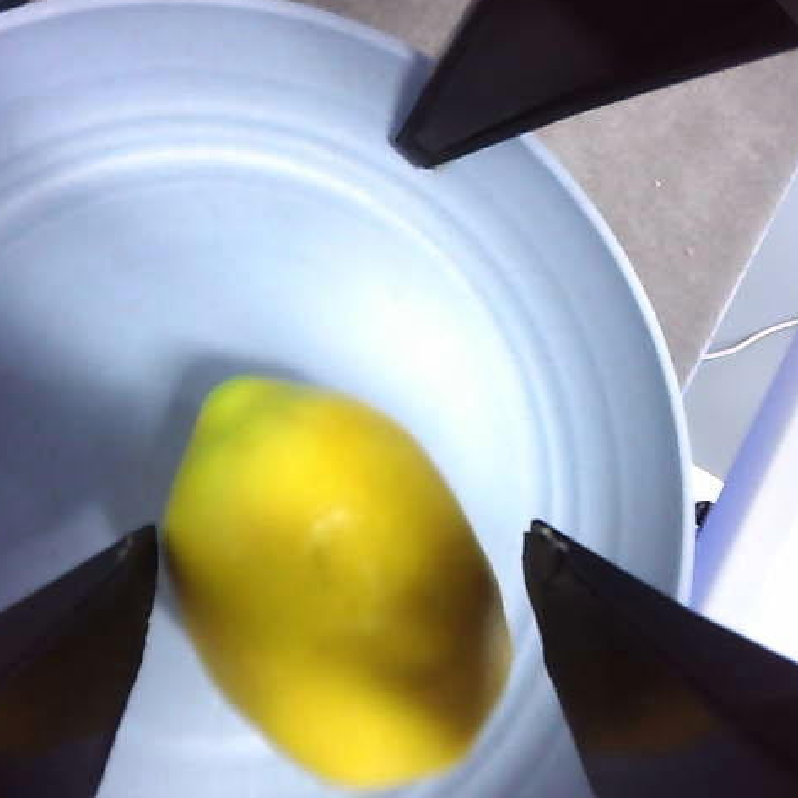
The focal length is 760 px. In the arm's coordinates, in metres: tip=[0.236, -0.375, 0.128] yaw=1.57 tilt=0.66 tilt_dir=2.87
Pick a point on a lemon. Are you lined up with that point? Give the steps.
Lemon: at (331, 604)
Where the gripper would land if it went straight down: (342, 549)
Error right in the image ≈ -0.003 m
Error up in the image ≈ -0.009 m
Image right, in the arm's axes = (cos(yaw), sin(yaw)) = (cos(1.57), sin(1.57)) = (0.001, 1.000)
Image up, in the arm's axes = (-sin(yaw), cos(yaw)) = (-1.000, 0.001)
Move = error right * image right + error up * image up = -0.003 * (0.001, 1.000) + (-0.009) * (-1.000, 0.001) = (0.009, -0.003) m
Goal = tip + move = (0.236, -0.375) + (0.009, -0.003) = (0.245, -0.378) m
Distance to move = sqrt(0.009^2 + (-0.003)^2) = 0.009 m
Lined up (within 0.02 m)? 0.009 < 0.02, so yes
